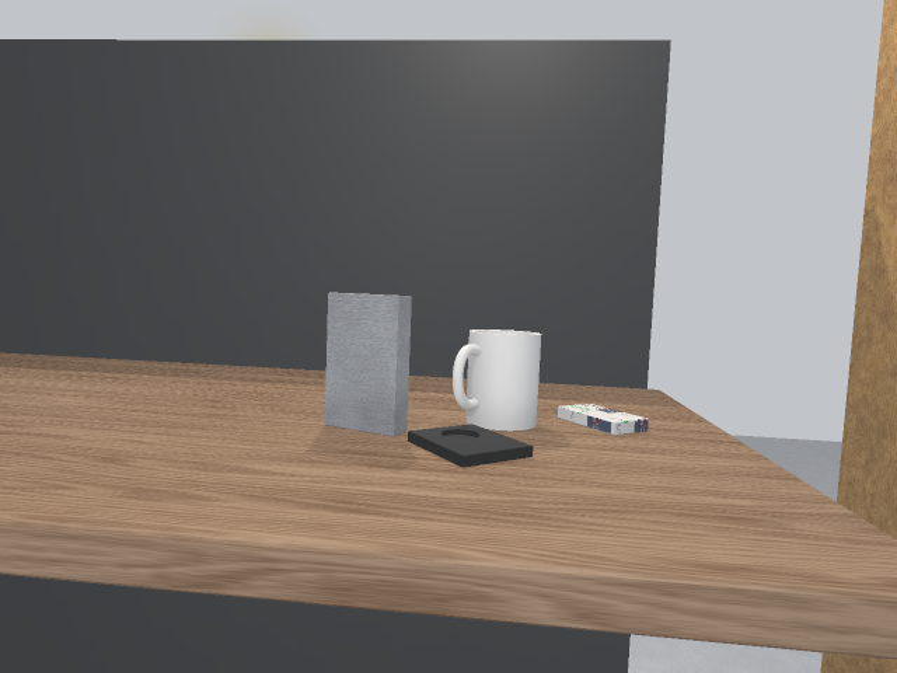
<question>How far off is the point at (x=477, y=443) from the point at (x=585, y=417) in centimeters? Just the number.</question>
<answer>16</answer>
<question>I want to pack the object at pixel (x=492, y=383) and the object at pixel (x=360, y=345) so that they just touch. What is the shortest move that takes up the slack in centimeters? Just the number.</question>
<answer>4</answer>
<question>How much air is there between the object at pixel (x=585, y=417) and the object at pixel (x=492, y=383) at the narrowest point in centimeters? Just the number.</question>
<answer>4</answer>
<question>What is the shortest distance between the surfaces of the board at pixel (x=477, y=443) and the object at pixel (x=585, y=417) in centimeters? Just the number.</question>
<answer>12</answer>
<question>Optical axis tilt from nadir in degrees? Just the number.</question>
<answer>86</answer>
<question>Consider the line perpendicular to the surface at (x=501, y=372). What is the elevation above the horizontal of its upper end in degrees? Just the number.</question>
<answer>0</answer>
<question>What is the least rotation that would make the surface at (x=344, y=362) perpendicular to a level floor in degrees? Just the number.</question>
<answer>0</answer>
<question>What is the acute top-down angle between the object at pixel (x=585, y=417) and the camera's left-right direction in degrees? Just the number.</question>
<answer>59</answer>
